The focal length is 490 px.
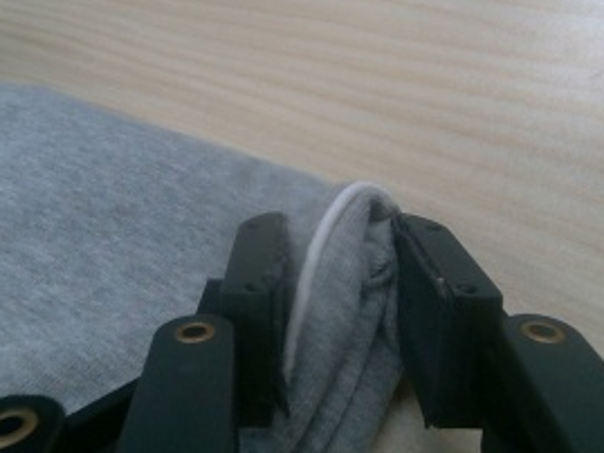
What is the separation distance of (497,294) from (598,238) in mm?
64

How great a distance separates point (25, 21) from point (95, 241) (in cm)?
17.6

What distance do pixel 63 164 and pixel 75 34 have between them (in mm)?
105

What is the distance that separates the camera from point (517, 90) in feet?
0.481

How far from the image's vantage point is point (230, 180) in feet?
0.434

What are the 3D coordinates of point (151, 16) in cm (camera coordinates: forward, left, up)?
(21.2, 6.6, 9.3)

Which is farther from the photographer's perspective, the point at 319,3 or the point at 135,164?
the point at 319,3

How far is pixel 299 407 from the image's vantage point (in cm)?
8.1

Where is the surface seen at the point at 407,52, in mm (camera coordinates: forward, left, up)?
(165, -36, 59)

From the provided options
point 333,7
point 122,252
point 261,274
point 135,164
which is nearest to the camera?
point 261,274

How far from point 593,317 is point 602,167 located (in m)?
0.043

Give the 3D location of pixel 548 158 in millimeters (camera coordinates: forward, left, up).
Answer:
(133, -67, 19)

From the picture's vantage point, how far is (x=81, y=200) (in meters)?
0.131

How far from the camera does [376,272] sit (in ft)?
0.315

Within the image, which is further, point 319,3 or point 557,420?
point 319,3

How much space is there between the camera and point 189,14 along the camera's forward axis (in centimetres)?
20.6

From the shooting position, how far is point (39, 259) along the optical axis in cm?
11.8

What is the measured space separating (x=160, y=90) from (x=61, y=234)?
0.266 ft

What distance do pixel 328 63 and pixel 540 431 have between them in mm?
142

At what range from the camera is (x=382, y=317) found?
0.095 meters

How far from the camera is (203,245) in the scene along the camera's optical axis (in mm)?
117

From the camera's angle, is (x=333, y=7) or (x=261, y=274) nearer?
(x=261, y=274)

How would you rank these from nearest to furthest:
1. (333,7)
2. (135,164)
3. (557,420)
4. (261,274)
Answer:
(557,420), (261,274), (135,164), (333,7)
